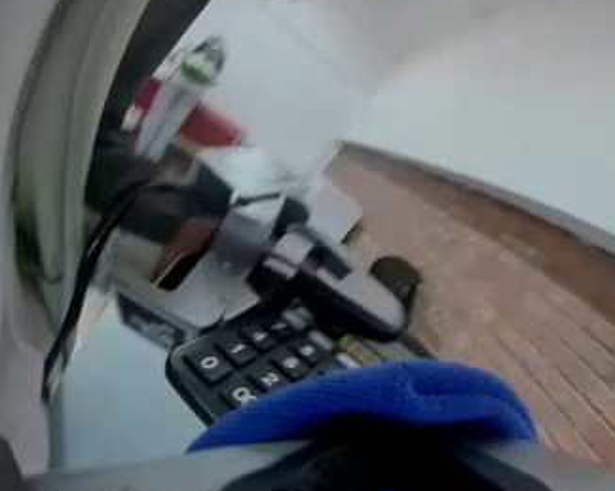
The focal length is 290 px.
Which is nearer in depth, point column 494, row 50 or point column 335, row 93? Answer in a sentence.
Comparing how far point column 494, row 50 and point column 335, row 93 are from the camera, the nearer is point column 494, row 50.
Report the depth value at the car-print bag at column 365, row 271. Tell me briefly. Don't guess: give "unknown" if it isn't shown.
unknown
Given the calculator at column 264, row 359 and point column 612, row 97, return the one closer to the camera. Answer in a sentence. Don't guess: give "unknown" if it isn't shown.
Out of the calculator at column 264, row 359 and point column 612, row 97, closest to the camera is the calculator at column 264, row 359.
